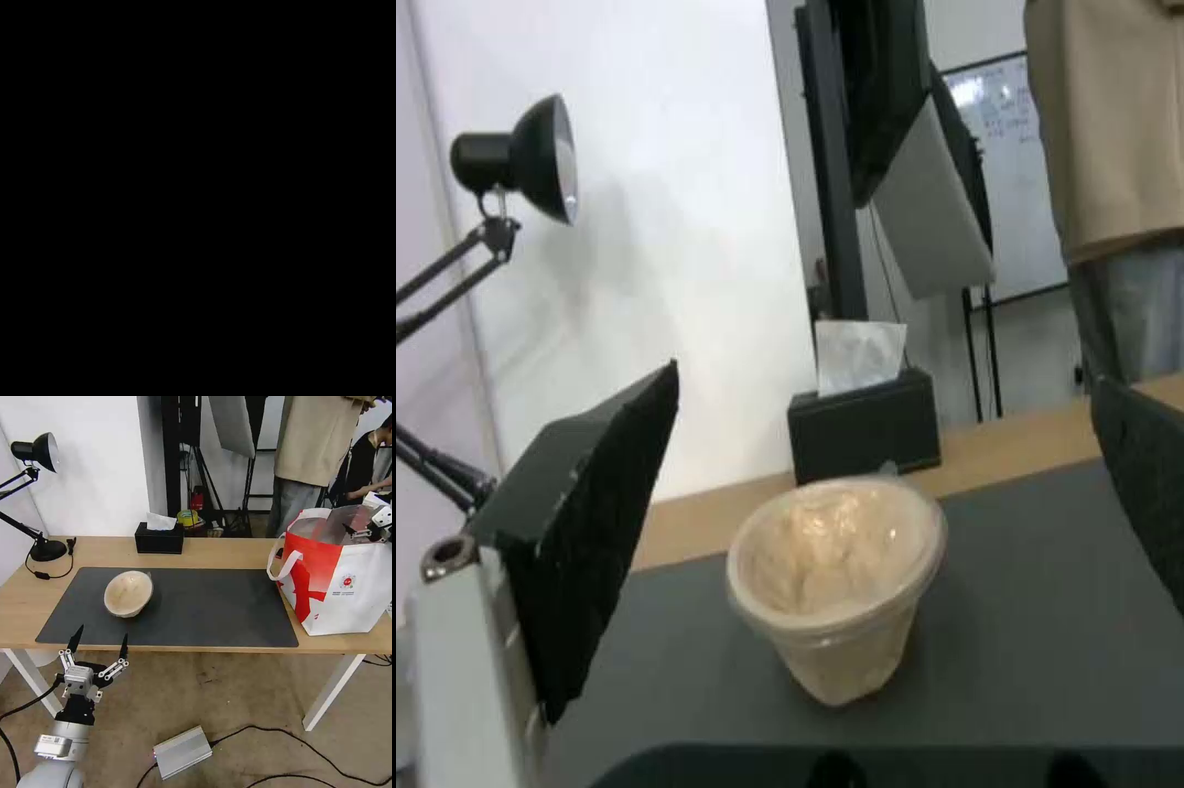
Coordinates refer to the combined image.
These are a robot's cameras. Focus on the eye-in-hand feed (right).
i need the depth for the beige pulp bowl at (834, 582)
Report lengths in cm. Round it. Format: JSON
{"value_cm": 42}
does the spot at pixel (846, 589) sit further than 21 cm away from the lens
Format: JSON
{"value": true}
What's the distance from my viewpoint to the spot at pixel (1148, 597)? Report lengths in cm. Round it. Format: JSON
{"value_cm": 35}
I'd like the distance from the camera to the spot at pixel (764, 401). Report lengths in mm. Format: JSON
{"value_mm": 883}
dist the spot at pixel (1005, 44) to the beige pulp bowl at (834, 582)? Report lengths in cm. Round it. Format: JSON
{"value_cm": 311}
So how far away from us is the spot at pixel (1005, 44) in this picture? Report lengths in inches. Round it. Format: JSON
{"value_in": 112}
